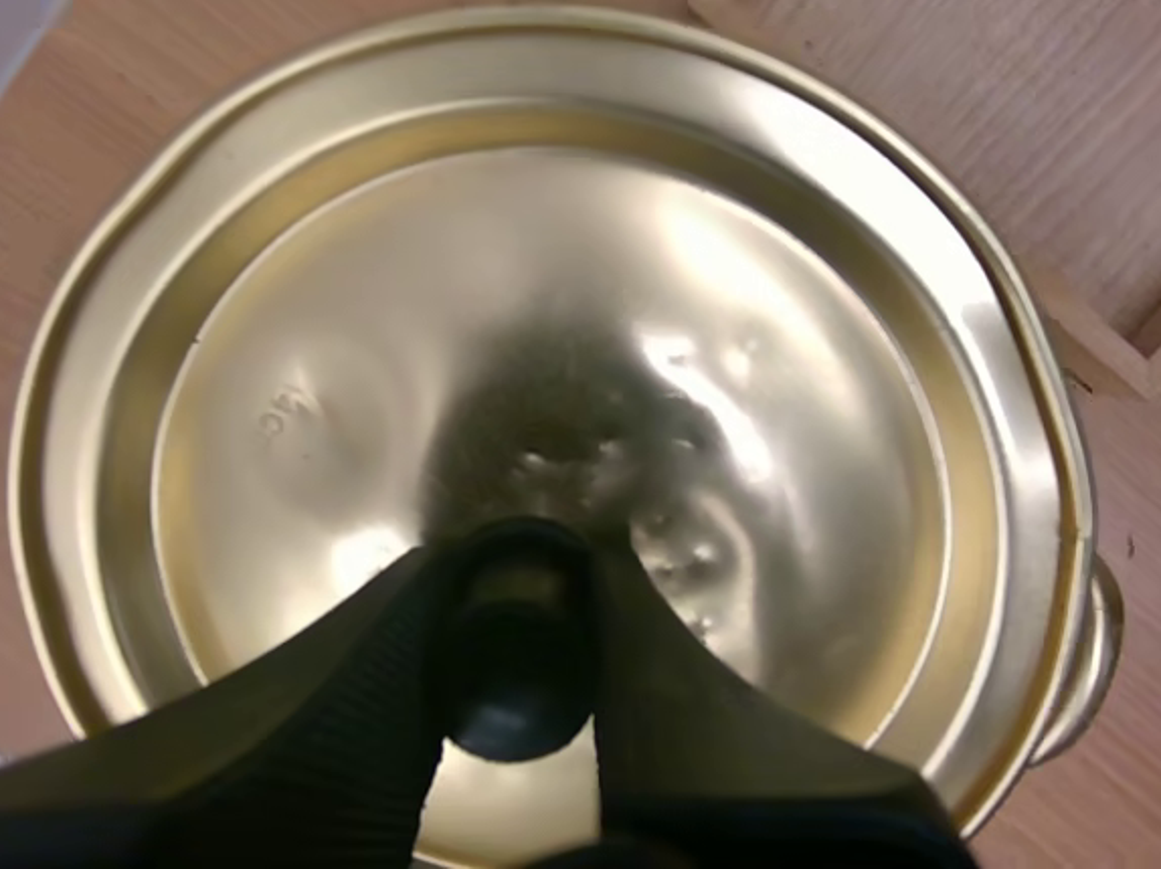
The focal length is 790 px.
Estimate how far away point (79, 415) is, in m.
0.123
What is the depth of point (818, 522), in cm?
12.5
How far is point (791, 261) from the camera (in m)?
0.118
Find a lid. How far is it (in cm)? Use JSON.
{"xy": [565, 263], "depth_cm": 12.2}
